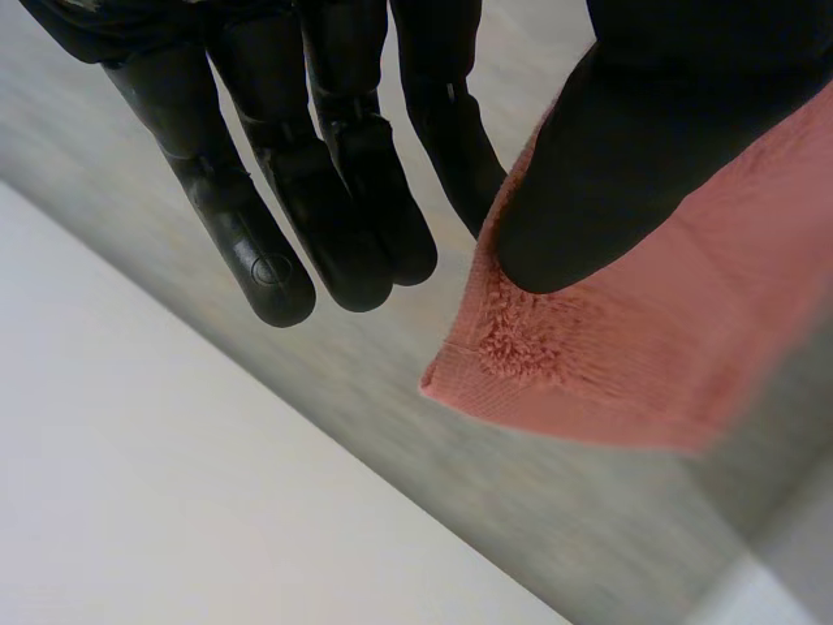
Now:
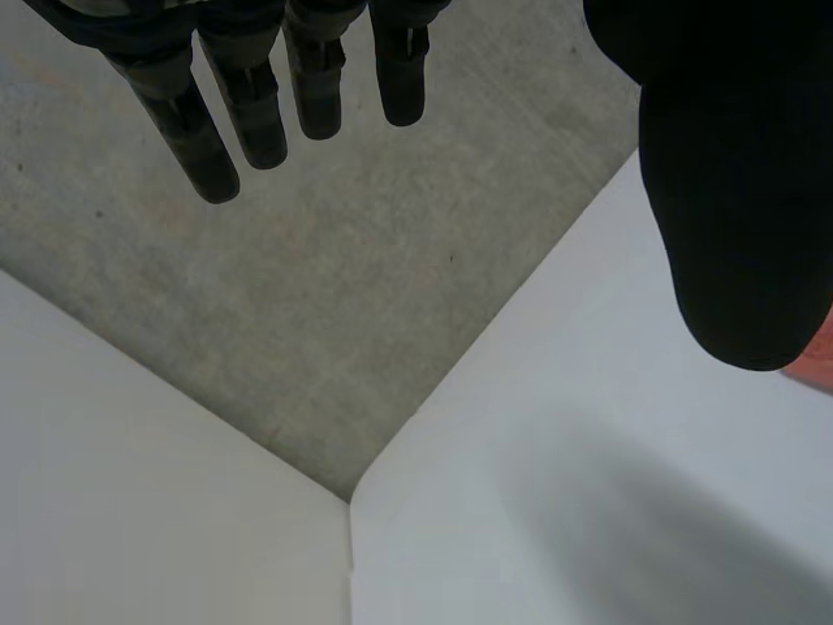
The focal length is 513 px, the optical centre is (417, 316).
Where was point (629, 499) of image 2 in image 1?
out of view
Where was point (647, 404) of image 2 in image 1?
out of view
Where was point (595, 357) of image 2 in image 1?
out of view
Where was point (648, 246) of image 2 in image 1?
out of view
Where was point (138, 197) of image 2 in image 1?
[388, 299]
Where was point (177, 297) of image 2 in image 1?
[429, 407]
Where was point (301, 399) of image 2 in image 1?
[578, 532]
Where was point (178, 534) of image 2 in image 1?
out of view
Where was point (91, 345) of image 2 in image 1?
[344, 465]
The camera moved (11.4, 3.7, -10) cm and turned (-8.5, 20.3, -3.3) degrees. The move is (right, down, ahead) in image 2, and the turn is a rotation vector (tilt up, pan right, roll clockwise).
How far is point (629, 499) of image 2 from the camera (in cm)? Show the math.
In image 1: out of view, so can't triangulate
Depth: about 32.1 cm
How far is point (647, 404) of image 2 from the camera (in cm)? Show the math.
In image 1: out of view, so can't triangulate
Depth: about 36.2 cm
